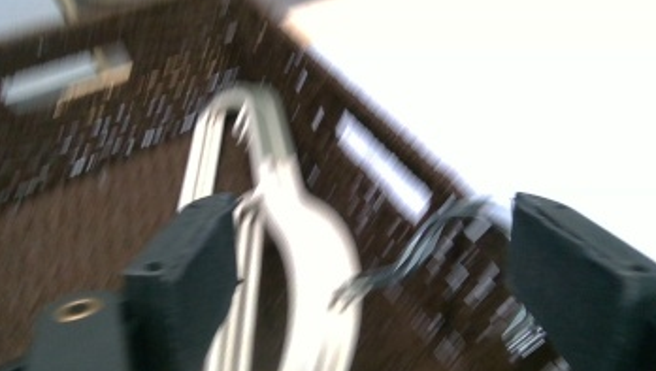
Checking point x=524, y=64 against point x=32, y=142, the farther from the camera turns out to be point x=524, y=64.
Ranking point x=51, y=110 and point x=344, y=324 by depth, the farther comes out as point x=51, y=110.
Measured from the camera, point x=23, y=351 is 24.3 cm away.
